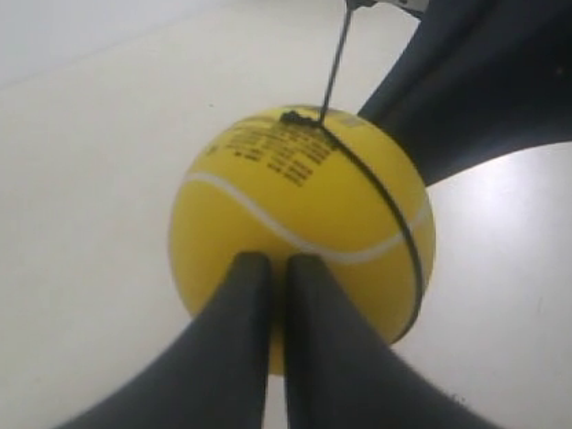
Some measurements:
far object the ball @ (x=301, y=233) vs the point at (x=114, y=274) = point at (x=114, y=274)
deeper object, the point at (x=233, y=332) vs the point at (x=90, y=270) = point at (x=90, y=270)
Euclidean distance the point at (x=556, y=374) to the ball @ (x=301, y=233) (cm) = 32.3
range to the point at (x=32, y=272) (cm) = 41.6
